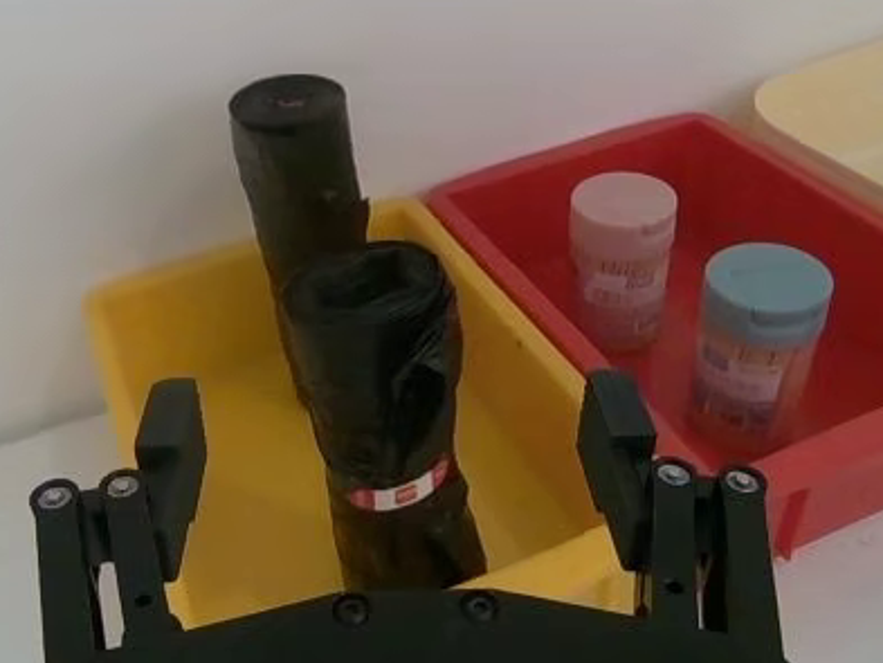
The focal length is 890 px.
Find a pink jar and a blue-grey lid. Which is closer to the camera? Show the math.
Pink jar: at (621, 212), depth ≈ 42.5 cm
Blue-grey lid: at (765, 291), depth ≈ 36.2 cm
Depths: 36.2 < 42.5
Closer to the camera: blue-grey lid
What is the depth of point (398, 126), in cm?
45.3
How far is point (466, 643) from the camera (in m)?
0.113
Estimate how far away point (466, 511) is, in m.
0.311
